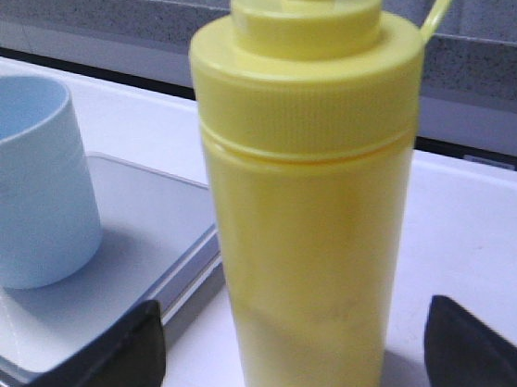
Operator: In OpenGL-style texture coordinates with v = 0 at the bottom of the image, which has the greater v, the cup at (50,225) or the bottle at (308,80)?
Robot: the bottle
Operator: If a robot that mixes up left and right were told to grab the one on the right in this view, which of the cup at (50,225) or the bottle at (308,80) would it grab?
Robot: the cup
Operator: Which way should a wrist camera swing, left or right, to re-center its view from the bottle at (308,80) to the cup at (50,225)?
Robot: left
